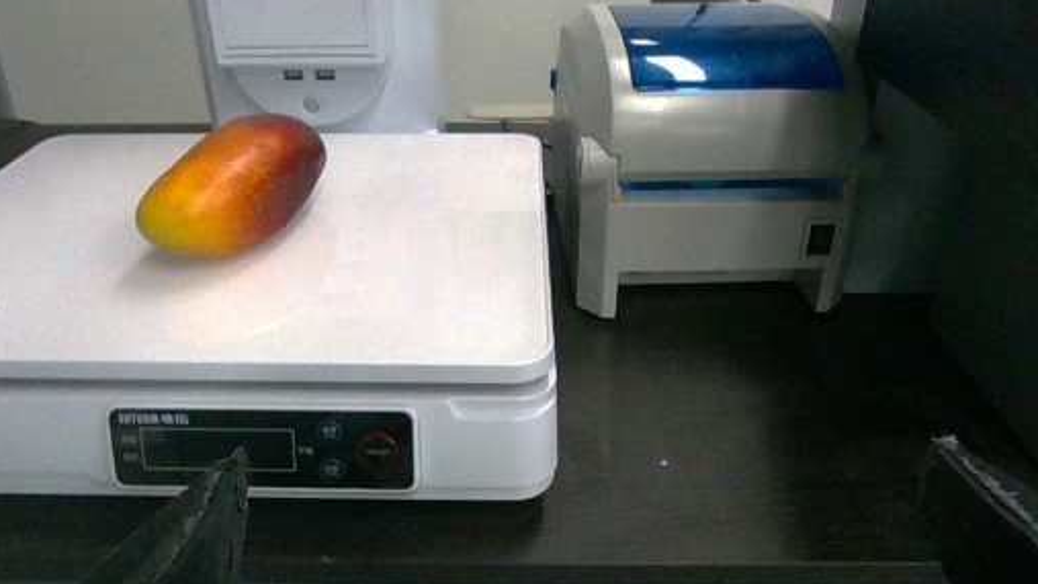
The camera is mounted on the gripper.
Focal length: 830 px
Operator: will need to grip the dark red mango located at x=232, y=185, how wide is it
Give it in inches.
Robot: ~2.4 in
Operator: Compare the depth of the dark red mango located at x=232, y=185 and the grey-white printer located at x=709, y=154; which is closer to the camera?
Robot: the dark red mango
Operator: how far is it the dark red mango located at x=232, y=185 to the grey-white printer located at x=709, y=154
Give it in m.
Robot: ~0.270 m
